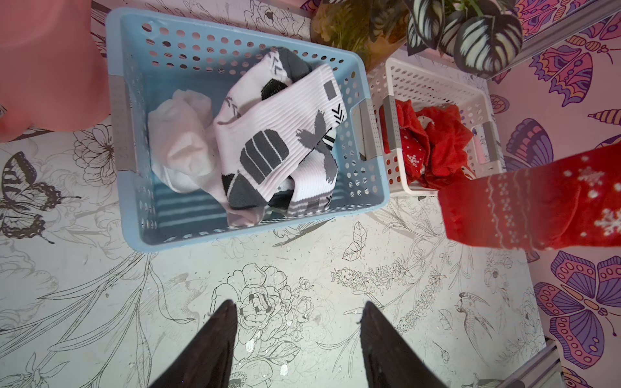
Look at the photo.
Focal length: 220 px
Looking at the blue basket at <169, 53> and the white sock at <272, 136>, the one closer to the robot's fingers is the white sock.
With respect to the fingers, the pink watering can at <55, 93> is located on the left.
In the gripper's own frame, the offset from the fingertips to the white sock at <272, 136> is 30 mm left, 28 mm up and 180 mm forward.
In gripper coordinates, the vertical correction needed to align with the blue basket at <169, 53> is 107 mm up.
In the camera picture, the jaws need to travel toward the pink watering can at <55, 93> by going up.
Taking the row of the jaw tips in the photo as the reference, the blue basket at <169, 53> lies above it.
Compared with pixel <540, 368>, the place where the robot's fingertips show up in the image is higher.
